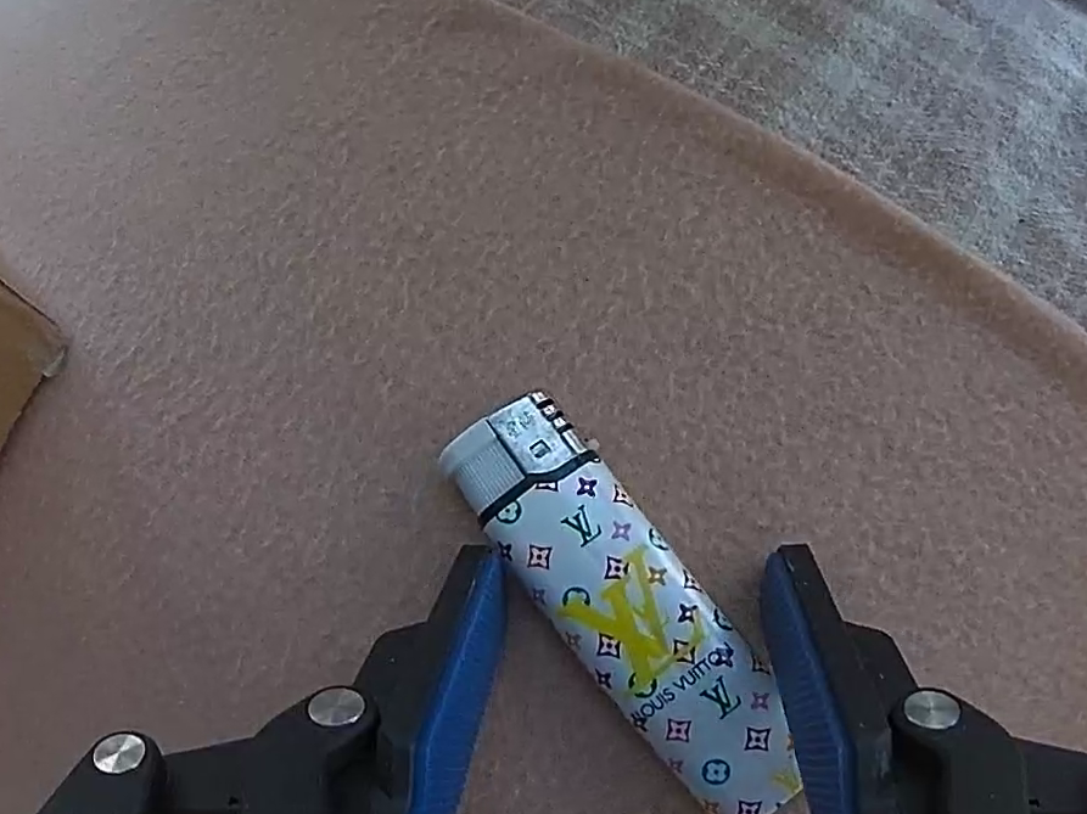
Prompt: is the patterned lighter over 0.05 metres wide
Return a boolean.
Response: false

Prompt: what is distance of the patterned lighter to the camera
Reply in plain English.
Response: The image puts the patterned lighter at a depth of 0.116 metres.

